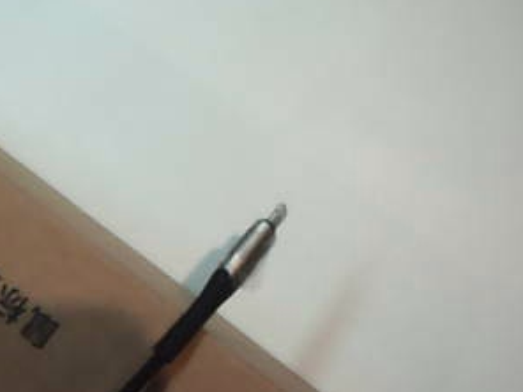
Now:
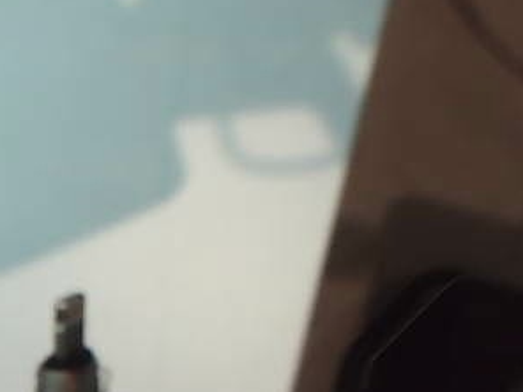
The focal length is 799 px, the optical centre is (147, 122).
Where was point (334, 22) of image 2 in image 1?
out of view
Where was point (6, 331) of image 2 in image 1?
[407, 63]
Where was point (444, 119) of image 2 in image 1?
out of view
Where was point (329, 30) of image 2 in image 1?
out of view
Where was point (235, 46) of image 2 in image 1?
out of view
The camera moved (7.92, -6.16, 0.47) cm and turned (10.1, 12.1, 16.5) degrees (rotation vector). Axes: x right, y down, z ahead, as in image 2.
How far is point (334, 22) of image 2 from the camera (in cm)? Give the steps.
In image 1: out of view, so can't triangulate
Depth by eye ≈ 33.2 cm
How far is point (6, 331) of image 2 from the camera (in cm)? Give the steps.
In image 1: (407, 63)
Lens distortion: small
Without the rotation = (407, 63) rotated by (-10.1, -12.1, -16.5) degrees = (225, 158)
Disparity in x = 225 − 6 = 219 px
Pixels from centre = 225 − 147 = 78 px
Depth = (focal length × move right − pixels from centre × move ahead) / disparity = (799 × 7.92 − 78 × 0.47) / 219 = (6328.08 − 36.66) / 219 = 6291.42 / 219 = 28.7 cm
